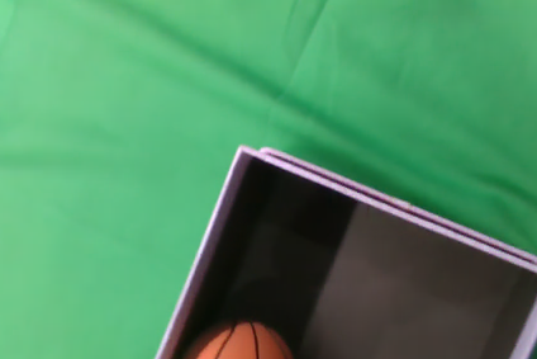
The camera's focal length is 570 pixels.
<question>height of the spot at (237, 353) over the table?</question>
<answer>Its height is 0.057 m.</answer>
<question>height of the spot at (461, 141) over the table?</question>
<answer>Its height is 0.000 m.</answer>
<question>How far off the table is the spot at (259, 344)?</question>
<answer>Its height is 0.049 m.</answer>
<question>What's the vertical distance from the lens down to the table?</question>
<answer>The camera is at 0.321 m.</answer>
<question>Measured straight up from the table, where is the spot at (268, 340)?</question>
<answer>It's 0.044 m up.</answer>
